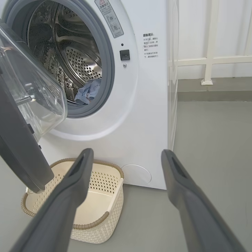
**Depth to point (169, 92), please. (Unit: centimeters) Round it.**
39

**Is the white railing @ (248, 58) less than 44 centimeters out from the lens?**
no

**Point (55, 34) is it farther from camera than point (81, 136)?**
yes

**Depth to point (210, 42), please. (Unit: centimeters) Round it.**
95

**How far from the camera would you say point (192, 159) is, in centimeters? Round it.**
69

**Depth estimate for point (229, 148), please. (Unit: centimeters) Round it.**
71

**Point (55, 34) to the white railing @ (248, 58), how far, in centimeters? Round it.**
102

